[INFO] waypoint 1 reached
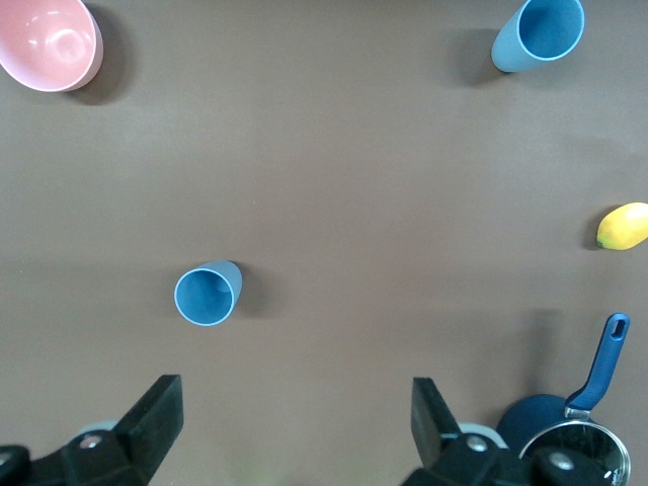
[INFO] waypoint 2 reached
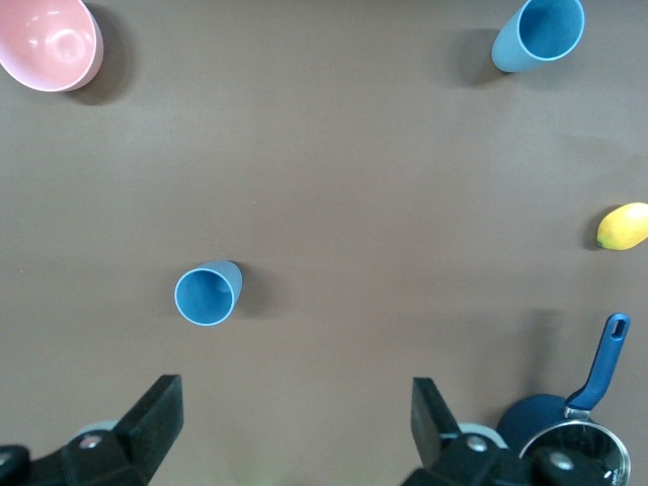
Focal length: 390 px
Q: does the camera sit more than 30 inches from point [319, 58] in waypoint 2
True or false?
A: false
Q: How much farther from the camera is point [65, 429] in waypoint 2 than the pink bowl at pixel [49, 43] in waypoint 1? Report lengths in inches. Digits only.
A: 4.9
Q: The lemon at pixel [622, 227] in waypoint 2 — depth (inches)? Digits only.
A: 22.1
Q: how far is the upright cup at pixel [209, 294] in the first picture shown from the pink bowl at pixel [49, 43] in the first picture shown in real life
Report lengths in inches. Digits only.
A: 16.3
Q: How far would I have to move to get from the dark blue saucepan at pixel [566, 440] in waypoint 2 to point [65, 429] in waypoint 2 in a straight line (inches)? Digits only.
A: 32.1
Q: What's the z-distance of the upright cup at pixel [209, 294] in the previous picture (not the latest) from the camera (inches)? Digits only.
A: 22.9
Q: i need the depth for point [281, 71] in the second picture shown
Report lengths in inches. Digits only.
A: 22.1
